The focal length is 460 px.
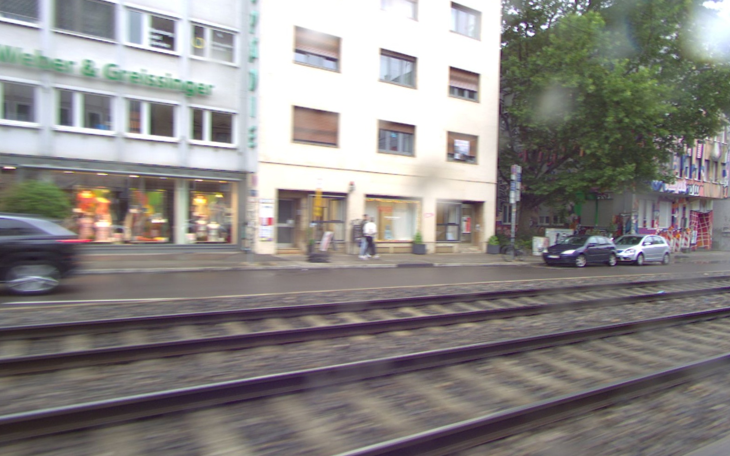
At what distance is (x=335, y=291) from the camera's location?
31.3ft

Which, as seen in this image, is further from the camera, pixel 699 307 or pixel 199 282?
pixel 199 282

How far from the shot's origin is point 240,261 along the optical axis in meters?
15.3

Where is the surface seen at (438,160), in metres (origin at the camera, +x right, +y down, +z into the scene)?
(3.79, -3.34, 23.81)

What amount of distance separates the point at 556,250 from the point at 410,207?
715cm

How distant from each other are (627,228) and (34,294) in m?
36.1

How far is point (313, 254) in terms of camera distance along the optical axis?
16969 millimetres

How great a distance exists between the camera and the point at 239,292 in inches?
379

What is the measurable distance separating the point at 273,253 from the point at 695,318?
46.4 feet

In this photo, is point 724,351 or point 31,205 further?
point 31,205

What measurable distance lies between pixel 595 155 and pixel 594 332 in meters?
23.9

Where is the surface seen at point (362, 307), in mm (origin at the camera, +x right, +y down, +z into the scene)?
(-50, 1344, 8024)

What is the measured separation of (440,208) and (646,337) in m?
19.3

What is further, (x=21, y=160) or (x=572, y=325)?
(x=21, y=160)

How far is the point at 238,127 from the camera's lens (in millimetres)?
19476

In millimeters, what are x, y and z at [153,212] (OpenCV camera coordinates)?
(-8634, -581, 18227)

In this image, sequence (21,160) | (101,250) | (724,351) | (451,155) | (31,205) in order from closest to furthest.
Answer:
(724,351) < (101,250) < (31,205) < (21,160) < (451,155)

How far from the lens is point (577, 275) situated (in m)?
14.0

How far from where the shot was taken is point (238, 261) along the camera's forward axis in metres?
15.5

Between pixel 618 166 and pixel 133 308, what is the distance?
25250 millimetres

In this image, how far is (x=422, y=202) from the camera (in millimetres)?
23303

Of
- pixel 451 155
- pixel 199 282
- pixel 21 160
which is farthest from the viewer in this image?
pixel 451 155

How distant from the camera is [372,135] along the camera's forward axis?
21546 millimetres
